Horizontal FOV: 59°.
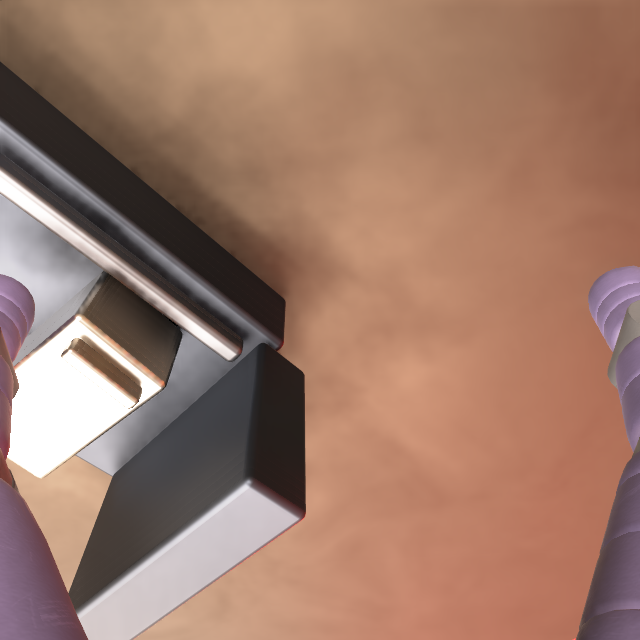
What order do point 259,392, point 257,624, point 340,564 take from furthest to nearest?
point 257,624 → point 340,564 → point 259,392

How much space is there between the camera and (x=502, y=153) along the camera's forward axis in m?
0.166

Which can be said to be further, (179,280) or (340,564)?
(340,564)

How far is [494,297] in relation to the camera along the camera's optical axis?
0.191 meters

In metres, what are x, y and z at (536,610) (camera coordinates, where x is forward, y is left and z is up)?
(0.285, -0.109, -0.146)

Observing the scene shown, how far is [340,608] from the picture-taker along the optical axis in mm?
279

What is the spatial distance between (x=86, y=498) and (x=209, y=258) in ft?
0.434

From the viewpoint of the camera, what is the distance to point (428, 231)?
7.00 inches

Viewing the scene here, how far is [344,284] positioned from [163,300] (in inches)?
2.48

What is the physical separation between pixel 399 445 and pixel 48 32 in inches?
7.01

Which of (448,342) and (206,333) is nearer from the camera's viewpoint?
(206,333)

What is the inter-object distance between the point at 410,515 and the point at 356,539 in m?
0.027

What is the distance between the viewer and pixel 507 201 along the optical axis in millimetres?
173

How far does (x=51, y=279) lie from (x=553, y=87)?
147mm

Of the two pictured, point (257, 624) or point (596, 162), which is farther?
point (257, 624)

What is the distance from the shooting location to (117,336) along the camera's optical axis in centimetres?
13.5

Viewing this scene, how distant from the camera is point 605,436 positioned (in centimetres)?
22.5

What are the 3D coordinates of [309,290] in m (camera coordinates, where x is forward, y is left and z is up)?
(0.187, 0.003, 0.010)

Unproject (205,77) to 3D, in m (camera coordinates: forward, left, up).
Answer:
(0.153, 0.031, 0.065)

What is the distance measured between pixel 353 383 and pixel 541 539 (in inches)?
4.96

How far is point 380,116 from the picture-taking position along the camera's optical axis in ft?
0.523

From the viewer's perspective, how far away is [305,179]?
6.62 inches

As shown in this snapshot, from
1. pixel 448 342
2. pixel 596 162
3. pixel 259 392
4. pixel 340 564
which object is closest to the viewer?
pixel 259 392
